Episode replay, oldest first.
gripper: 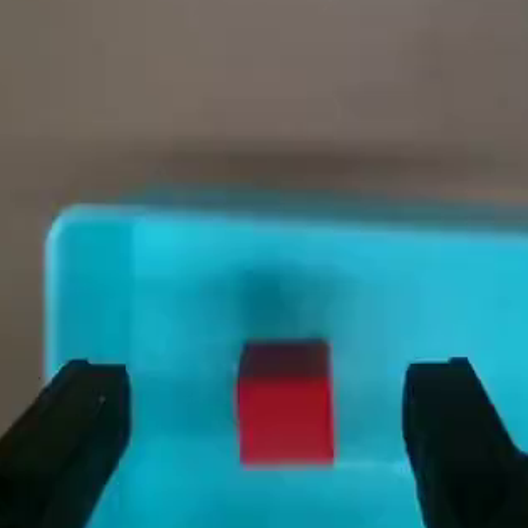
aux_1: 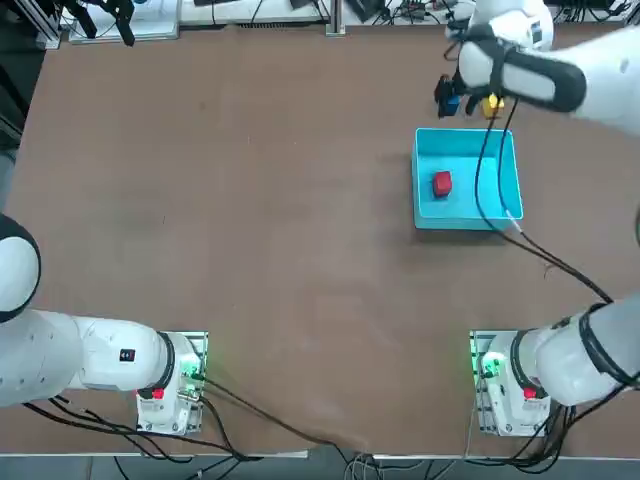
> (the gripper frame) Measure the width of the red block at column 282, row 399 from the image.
~4.8 cm
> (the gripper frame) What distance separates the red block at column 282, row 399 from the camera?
~31.8 cm
